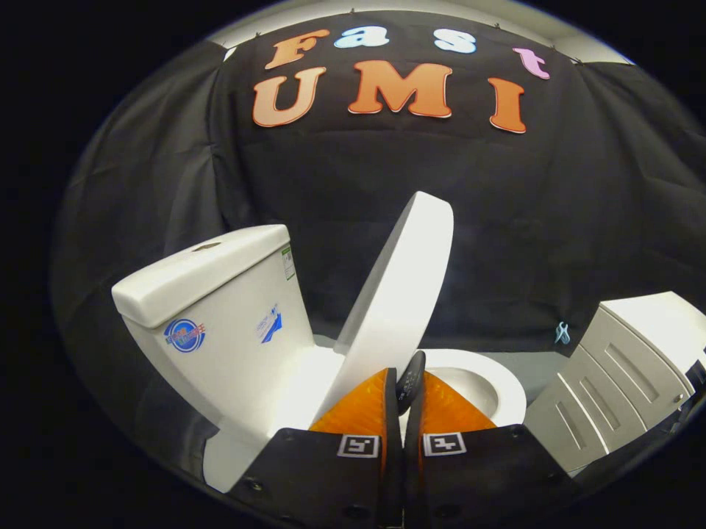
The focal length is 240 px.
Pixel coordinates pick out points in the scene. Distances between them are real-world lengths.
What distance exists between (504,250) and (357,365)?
94.8 centimetres

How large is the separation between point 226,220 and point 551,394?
1443 mm

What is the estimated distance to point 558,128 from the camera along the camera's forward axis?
0.564 metres

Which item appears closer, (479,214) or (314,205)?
(479,214)

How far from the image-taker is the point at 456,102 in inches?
25.70

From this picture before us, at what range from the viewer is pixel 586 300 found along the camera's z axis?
800 millimetres

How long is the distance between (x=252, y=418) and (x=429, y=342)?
3.176 ft

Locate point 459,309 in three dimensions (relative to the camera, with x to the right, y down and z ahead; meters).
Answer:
(0.469, 0.233, 0.981)

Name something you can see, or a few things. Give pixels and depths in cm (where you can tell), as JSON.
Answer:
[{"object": "white cabinet", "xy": [630, 366]}, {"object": "tank", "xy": [219, 308], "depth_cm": 26.0}, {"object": "white toilet lid", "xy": [402, 287]}, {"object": "seat", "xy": [493, 382], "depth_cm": 38.7}]

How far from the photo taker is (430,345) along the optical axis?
106.0cm

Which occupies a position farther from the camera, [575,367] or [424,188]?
[424,188]

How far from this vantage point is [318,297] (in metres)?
1.133

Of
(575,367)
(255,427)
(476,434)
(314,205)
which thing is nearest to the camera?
(476,434)

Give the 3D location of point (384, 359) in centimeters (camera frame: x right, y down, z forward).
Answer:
(1.6, 6.2, 12.6)

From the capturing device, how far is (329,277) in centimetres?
106.8

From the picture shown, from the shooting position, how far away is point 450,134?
0.717m

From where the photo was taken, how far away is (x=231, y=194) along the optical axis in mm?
985

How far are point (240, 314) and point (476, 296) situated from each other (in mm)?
946
